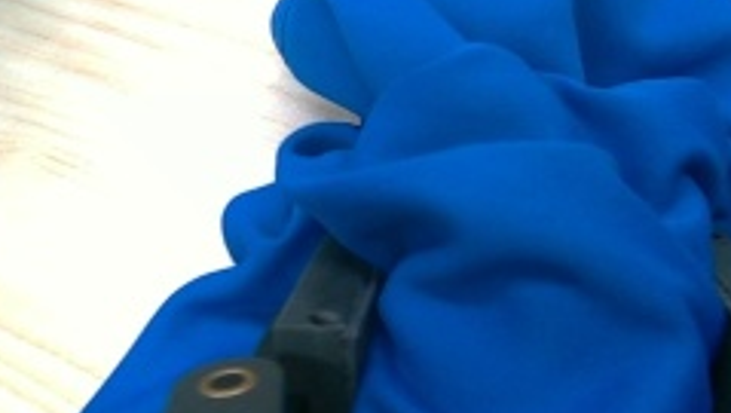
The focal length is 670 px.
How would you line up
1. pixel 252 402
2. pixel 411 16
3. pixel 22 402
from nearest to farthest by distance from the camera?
pixel 252 402 < pixel 411 16 < pixel 22 402

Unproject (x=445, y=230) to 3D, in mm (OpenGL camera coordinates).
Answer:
(9, -3, -74)

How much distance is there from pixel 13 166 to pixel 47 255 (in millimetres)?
22

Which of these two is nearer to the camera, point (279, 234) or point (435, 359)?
point (435, 359)

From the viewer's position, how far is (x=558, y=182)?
0.073 m

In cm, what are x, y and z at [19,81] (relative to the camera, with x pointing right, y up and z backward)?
(-7.2, 2.6, -15.1)

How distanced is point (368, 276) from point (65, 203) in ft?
0.257

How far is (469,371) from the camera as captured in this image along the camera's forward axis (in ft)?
0.228

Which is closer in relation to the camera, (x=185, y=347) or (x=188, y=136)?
(x=185, y=347)

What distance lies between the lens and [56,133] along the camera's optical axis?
144 mm

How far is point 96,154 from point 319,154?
62 millimetres

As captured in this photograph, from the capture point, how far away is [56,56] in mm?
153

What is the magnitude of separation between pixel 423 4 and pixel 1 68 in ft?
0.334

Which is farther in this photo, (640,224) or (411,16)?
(411,16)

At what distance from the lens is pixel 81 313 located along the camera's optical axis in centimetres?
12.5

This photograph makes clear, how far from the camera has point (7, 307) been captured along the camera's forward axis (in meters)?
0.128

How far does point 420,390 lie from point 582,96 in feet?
0.142

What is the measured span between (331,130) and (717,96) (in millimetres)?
58

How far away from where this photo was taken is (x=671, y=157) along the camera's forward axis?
0.267 feet

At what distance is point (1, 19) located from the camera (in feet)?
0.525

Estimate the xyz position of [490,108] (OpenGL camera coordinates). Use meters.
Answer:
(0.016, 0.012, -0.081)

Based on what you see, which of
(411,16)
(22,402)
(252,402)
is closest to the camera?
(252,402)

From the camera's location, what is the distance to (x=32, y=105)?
148 mm
